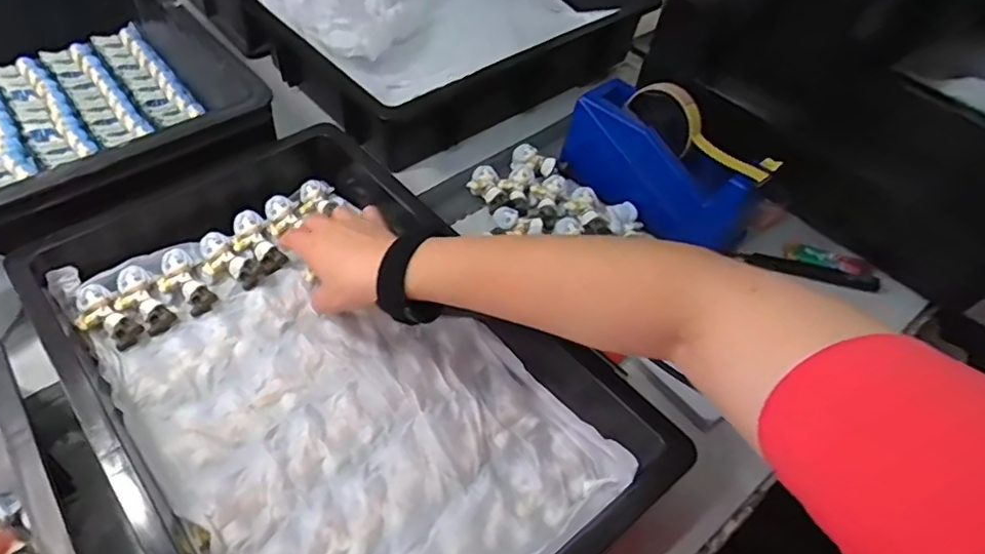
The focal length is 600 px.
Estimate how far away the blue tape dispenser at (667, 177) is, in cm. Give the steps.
Edge pixels: (576, 102), (749, 220)
Physical size ~ 21.0 cm
Size in pixels = sqrt((749 - 576)**2 + (220 - 102)**2) = 209 px
Distance = focal length * physical size / size in pixels = 600 * 21.0 / 209 = 60.3 cm
